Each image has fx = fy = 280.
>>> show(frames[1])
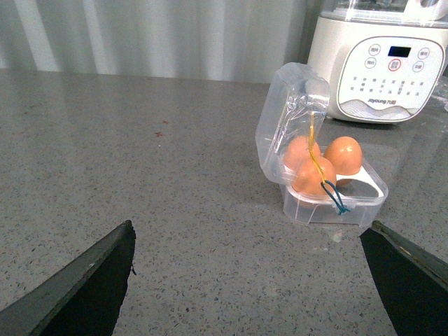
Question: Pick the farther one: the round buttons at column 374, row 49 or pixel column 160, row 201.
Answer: The round buttons at column 374, row 49

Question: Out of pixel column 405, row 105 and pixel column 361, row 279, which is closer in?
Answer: Pixel column 361, row 279

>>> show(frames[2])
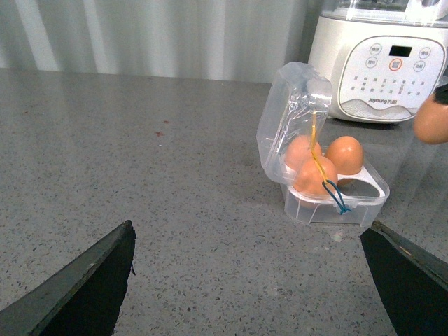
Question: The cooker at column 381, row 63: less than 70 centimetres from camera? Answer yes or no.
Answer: Yes

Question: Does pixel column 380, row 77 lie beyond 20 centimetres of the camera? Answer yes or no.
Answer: Yes

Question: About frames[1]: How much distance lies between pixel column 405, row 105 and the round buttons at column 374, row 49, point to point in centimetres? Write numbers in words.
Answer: Eleven centimetres

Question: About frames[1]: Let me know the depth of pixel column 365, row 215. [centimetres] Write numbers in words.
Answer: Twenty-seven centimetres

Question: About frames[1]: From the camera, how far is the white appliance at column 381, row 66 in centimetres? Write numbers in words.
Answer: Forty-four centimetres

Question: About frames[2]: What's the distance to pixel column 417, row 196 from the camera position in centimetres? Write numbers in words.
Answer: Thirty-three centimetres

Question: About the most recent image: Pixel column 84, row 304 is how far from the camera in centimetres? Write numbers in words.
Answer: Seven centimetres

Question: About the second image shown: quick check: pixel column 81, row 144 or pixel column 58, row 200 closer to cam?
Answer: Pixel column 58, row 200

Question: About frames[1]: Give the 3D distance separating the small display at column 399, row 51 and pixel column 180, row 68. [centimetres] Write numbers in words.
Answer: Forty-eight centimetres

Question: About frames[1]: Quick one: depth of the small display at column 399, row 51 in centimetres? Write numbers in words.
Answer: Forty-three centimetres

